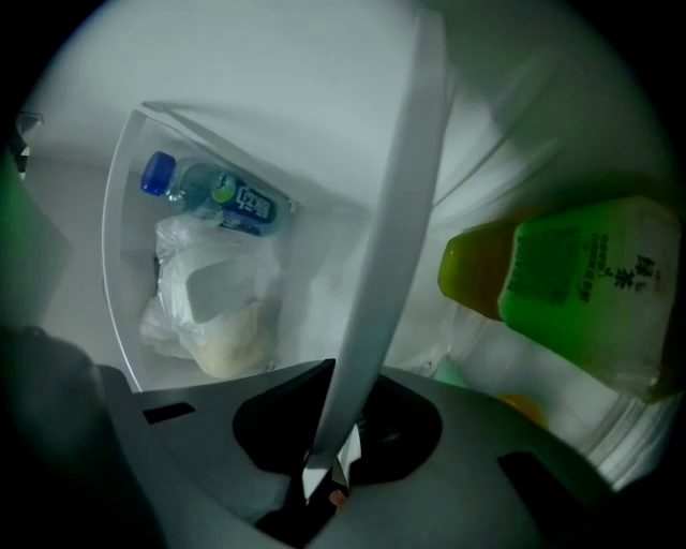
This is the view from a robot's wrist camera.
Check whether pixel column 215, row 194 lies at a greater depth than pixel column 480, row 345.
no
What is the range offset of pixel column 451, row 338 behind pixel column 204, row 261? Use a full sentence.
The extra depth of pixel column 451, row 338 over pixel column 204, row 261 is 0.128 m.
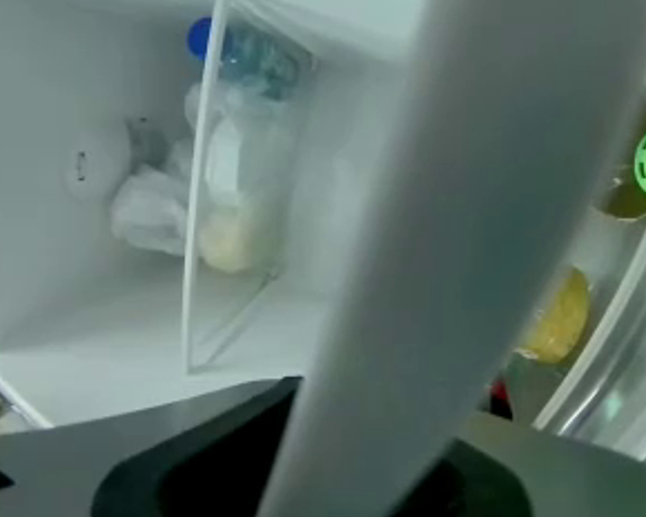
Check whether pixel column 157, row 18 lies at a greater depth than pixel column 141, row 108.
no
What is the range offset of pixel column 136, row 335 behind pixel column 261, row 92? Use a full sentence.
The extra depth of pixel column 136, row 335 over pixel column 261, row 92 is 0.064 m.
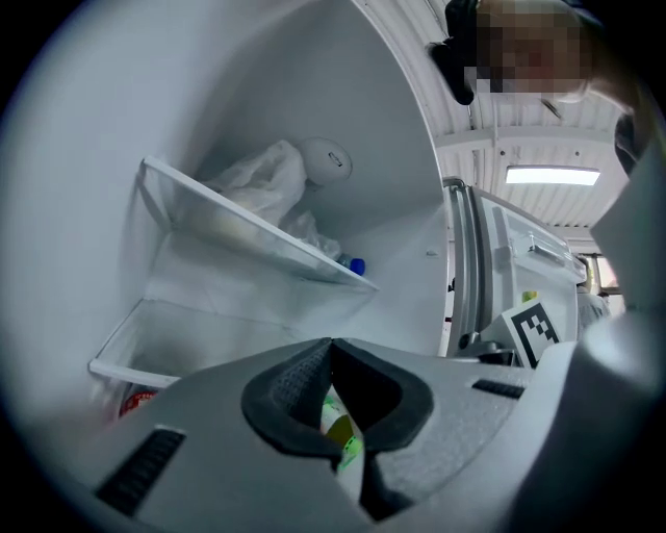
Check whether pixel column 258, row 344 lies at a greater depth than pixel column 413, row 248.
yes
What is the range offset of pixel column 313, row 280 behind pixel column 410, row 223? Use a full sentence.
The extra depth of pixel column 313, row 280 over pixel column 410, row 223 is 0.130 m.
